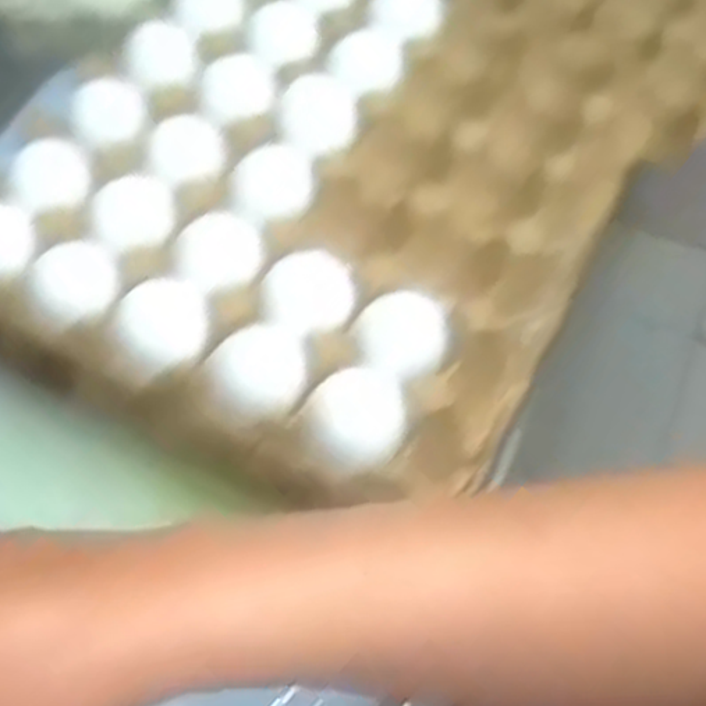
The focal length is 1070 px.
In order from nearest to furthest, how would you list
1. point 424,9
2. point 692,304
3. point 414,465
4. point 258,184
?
1. point 414,465
2. point 258,184
3. point 424,9
4. point 692,304

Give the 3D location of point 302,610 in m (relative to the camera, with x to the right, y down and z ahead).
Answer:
(-0.014, 0.074, 0.309)

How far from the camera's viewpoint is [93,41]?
2.614ft

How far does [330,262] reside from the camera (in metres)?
0.490

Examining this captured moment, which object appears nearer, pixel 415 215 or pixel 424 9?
pixel 415 215

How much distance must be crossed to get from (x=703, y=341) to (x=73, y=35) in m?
1.138

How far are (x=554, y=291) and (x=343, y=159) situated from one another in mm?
129

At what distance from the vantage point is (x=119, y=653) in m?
0.290

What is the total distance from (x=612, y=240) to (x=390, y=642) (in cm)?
144.3

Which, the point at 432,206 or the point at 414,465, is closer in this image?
the point at 414,465

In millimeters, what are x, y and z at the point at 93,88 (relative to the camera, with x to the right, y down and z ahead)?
(-135, -138, 546)

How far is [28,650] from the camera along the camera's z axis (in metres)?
0.285

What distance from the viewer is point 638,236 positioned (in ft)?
5.583

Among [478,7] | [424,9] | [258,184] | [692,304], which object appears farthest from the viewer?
[692,304]

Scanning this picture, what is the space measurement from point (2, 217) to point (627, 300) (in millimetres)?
1269

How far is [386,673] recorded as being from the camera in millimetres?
316

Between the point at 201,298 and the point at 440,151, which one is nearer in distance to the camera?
the point at 201,298

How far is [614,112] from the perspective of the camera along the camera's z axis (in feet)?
1.842

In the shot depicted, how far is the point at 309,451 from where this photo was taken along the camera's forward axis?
45.4 centimetres

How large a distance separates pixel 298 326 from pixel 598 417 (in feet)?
3.866

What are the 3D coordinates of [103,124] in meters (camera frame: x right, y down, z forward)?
(-0.130, -0.119, 0.550)

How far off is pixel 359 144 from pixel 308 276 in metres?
0.094

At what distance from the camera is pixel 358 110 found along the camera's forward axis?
55.1cm
